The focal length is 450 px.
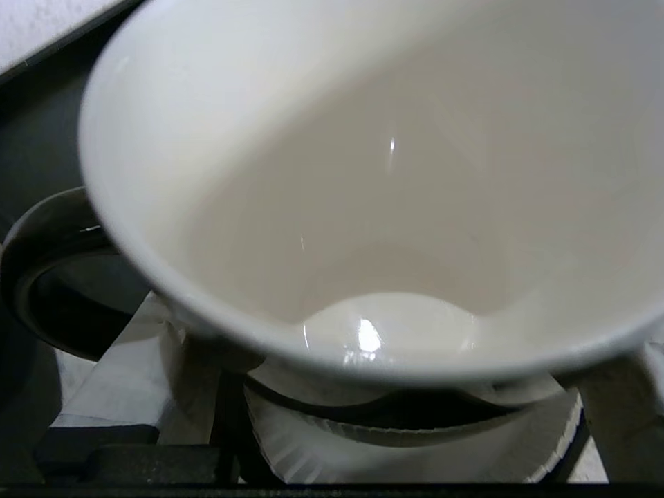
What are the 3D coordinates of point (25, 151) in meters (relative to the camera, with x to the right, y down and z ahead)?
(-0.127, -0.040, 0.190)

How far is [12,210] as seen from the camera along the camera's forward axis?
0.18 metres

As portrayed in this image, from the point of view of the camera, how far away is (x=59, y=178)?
185 mm

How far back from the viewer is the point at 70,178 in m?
0.19

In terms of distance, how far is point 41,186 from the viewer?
184 millimetres

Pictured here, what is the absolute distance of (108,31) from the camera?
0.21m

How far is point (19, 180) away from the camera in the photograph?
18.5 cm

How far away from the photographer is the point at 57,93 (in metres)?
0.20

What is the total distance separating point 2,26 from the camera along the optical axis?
0.746 ft

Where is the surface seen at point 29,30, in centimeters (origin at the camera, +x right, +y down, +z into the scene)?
(-14.9, -10.8, 22.6)

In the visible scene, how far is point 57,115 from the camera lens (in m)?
0.20

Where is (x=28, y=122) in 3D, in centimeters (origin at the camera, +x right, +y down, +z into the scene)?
(-13.0, -5.4, 19.5)
